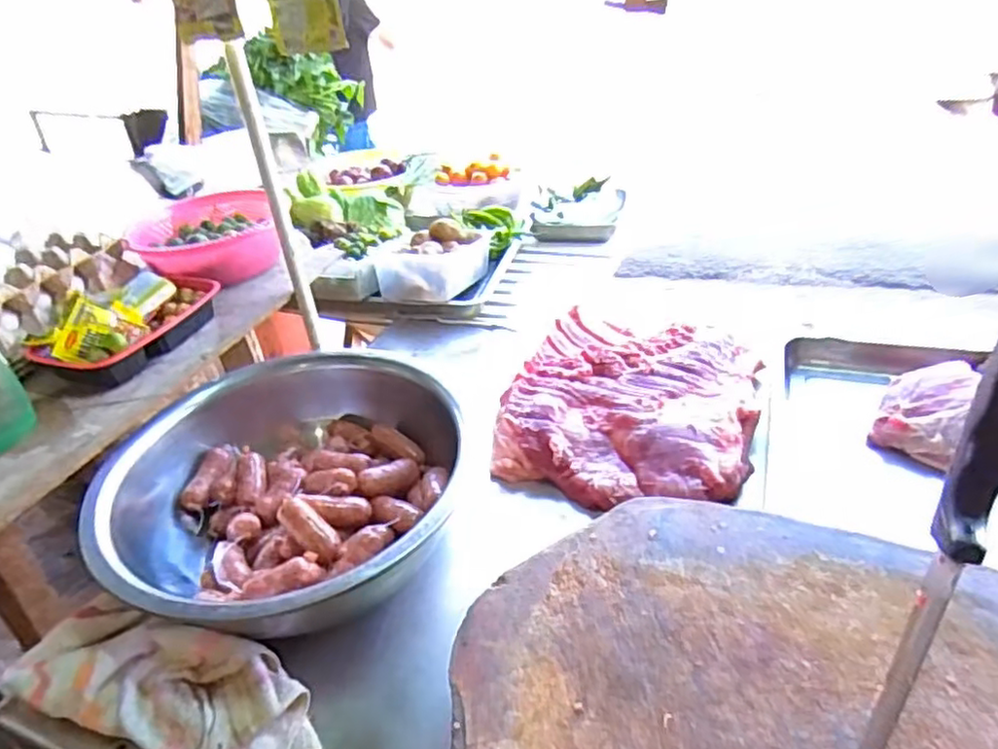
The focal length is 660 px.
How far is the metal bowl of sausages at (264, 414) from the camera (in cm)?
67.7
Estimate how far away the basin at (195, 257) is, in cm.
102.0
